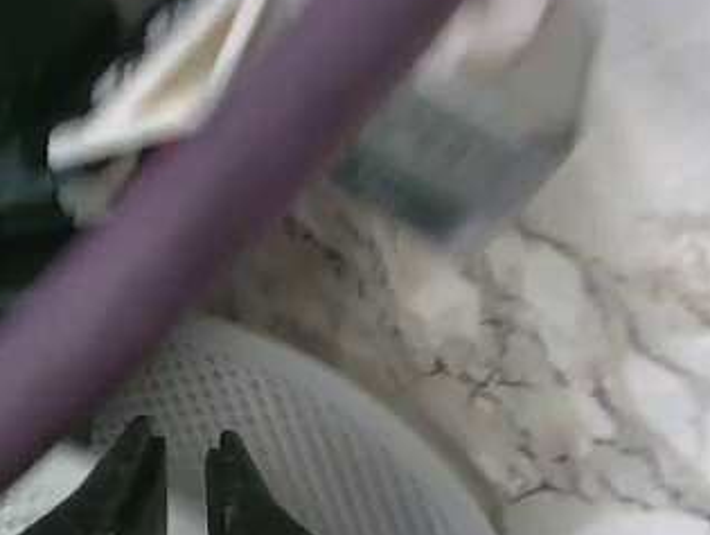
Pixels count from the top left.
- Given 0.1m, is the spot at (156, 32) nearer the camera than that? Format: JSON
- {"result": false}
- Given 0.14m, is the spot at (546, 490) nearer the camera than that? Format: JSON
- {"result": false}
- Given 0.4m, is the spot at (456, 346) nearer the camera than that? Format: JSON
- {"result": true}
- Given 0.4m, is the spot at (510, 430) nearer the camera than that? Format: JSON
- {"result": true}
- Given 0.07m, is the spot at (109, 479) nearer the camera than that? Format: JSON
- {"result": false}
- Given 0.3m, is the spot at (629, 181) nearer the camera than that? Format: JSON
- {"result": true}
